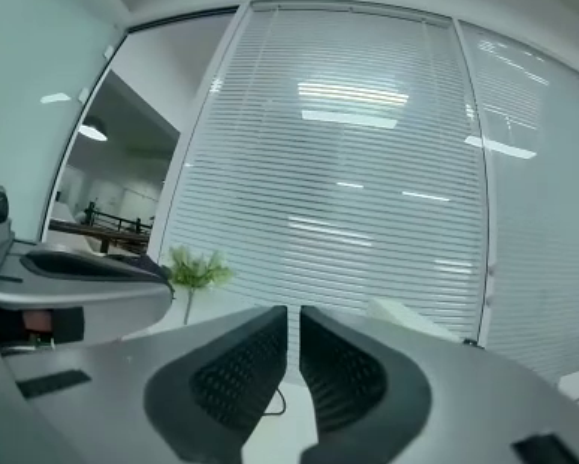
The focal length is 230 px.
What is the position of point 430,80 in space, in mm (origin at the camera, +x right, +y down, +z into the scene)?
(564, -590, 685)

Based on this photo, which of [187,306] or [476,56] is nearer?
[187,306]

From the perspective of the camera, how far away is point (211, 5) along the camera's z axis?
0.858 metres

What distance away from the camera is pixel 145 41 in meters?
1.215

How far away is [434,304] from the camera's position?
1.997 ft

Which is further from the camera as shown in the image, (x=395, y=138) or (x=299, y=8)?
(x=299, y=8)

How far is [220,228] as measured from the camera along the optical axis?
29.11 inches

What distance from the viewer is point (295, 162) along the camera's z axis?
2.391 ft

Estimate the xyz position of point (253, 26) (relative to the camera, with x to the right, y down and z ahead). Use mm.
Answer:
(-191, -1013, 849)

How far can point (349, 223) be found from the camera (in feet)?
2.231

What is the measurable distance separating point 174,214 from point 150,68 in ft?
5.407

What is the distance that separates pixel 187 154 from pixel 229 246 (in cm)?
38.8

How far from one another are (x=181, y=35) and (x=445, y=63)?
6.451 feet

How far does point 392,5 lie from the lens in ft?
2.348

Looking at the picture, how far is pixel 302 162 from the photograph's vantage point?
28.54 inches

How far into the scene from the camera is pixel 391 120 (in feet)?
2.275

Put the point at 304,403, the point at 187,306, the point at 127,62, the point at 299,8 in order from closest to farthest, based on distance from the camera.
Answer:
1. the point at 187,306
2. the point at 304,403
3. the point at 299,8
4. the point at 127,62

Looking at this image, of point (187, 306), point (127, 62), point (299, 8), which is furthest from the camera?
point (127, 62)

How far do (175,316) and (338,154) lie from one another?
640 millimetres

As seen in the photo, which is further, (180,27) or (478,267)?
(180,27)

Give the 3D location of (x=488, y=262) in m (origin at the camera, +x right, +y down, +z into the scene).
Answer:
(0.626, 0.118, 0.582)

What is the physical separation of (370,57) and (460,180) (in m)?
0.612

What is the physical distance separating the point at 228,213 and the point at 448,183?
74.0 cm
